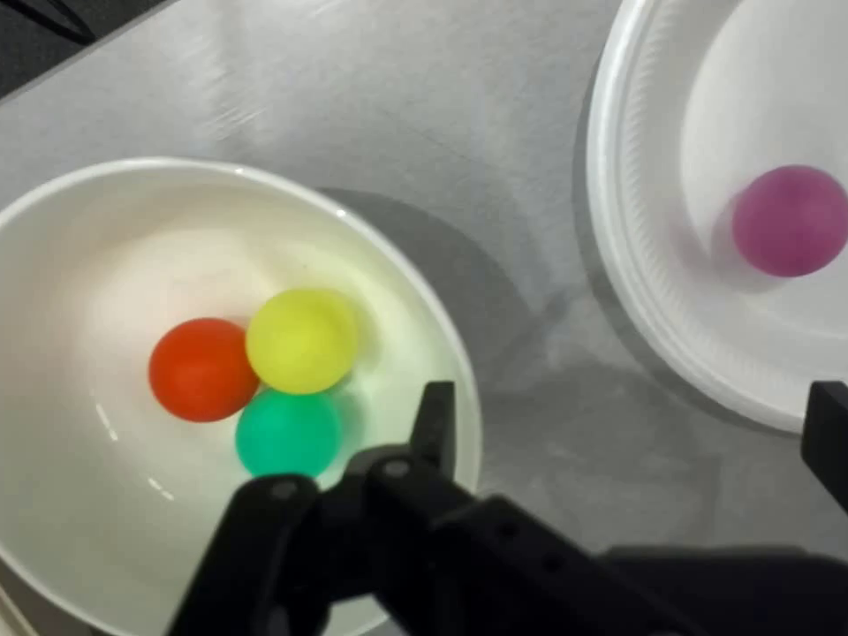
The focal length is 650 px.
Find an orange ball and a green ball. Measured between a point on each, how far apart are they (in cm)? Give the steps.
Orange ball: pixel (205, 370), depth ≈ 24.2 cm
Green ball: pixel (289, 433), depth ≈ 24.6 cm
Offset in the image plane ≈ 3.9 cm
Depth offset = 24.6 - 24.2 = 0.4 cm
Straight-line distance = √(offset in the image plane² + depth offset²) = √(3.9² + 0.4²) = 3.9 cm
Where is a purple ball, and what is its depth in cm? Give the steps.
Pixel: (793, 222)
Edge pixels: (791, 165), (791, 277)
Span in pixels = 277 - 165 = 112 px
Actual span ≈ 4.0 cm
Distance from the camera = focal length × actual span / span in pixels = 650 × 4.0 / 112 = 23.2 cm
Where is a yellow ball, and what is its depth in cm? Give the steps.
Pixel: (304, 342)
Edge pixels: (246, 341), (361, 341)
Span in pixels = 361 - 246 = 115 px
Actual span ≈ 4.2 cm
Distance from the camera = focal length × actual span / span in pixels = 650 × 4.2 / 115 = 23.7 cm
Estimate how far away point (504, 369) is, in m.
0.280
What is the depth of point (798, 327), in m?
0.269
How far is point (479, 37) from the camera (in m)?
0.236
